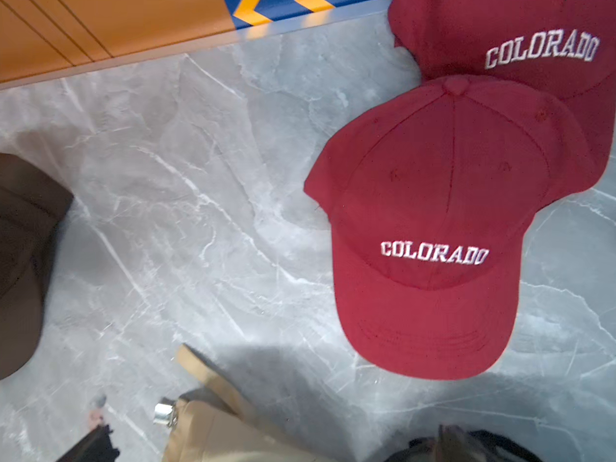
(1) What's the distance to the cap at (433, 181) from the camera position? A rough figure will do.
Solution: Close to 0.23 m.
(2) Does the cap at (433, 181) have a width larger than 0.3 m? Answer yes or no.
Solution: no
